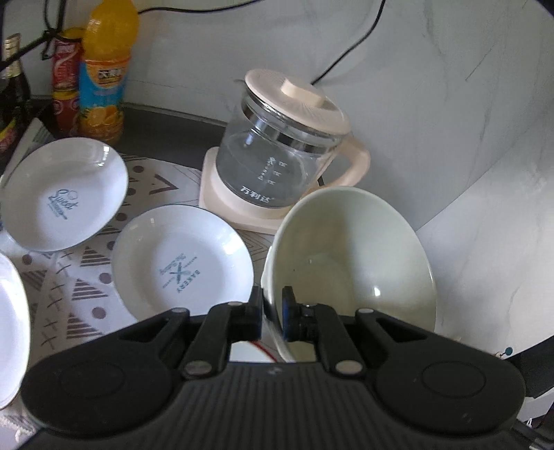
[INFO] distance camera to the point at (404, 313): 19 centimeters
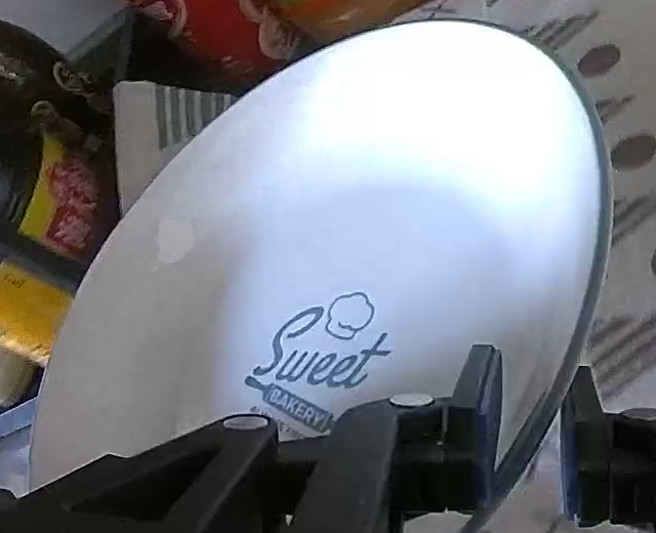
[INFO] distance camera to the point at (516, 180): 17 centimeters
